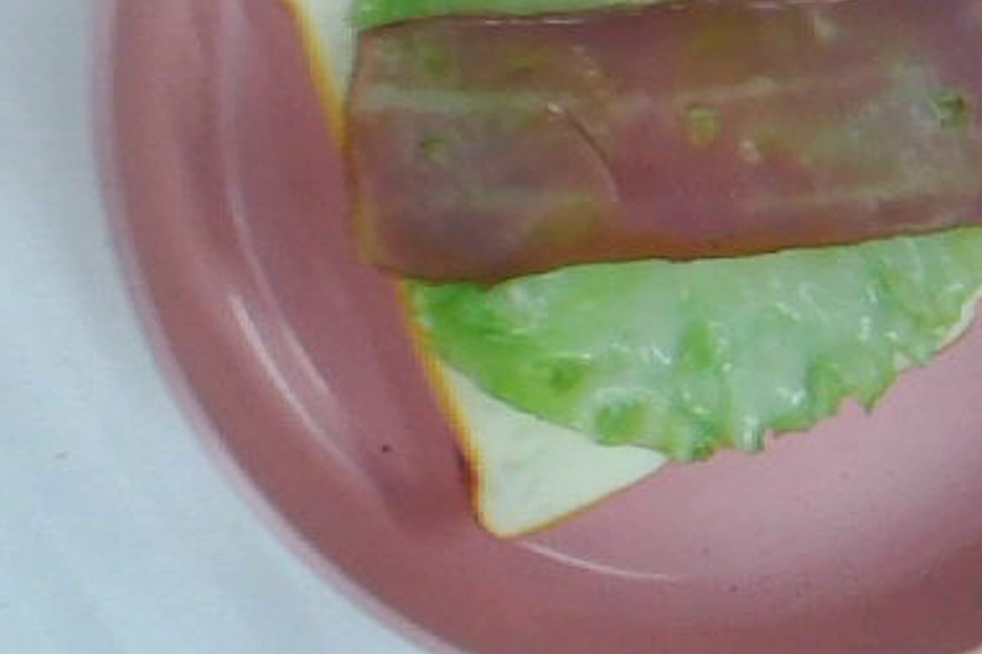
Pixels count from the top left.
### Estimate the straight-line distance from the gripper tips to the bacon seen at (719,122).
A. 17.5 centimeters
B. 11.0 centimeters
B. 11.0 centimeters

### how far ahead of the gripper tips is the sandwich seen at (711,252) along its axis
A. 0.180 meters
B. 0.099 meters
B. 0.099 meters

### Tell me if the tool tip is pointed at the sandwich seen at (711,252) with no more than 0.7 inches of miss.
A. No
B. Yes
A. No

